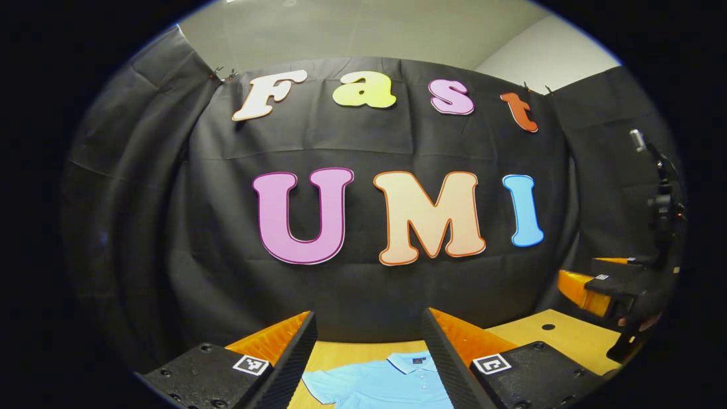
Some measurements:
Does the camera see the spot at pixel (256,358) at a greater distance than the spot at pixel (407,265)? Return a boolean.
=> False
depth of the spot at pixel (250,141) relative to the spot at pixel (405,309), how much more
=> Approximately 9.1 cm.
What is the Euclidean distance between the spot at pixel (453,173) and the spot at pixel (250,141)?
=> I'd say 66.0 cm.
